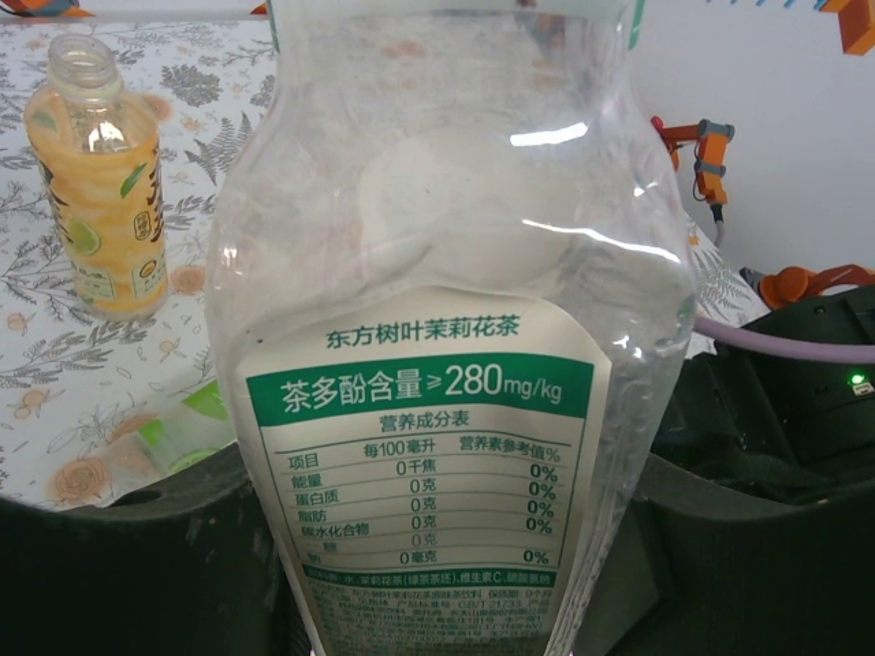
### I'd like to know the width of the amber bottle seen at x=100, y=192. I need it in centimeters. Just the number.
6.2

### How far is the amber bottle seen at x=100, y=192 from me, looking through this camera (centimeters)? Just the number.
29.3

